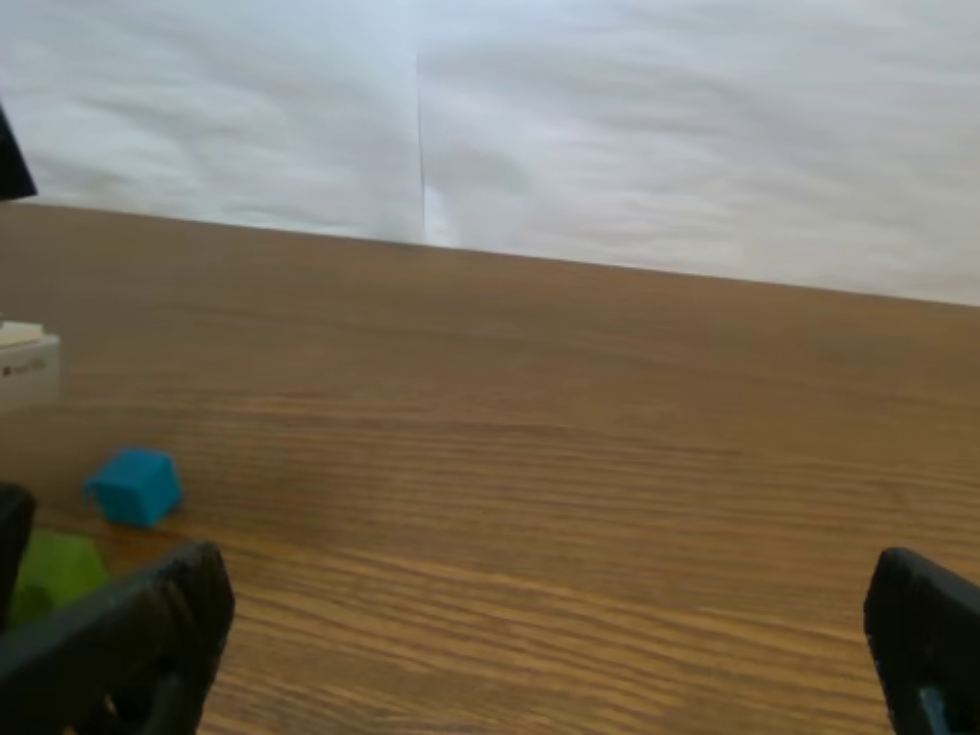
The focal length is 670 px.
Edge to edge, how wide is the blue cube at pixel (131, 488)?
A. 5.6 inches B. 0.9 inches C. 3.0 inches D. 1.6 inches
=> D
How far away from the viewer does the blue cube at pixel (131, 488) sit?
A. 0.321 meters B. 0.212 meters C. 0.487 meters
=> A
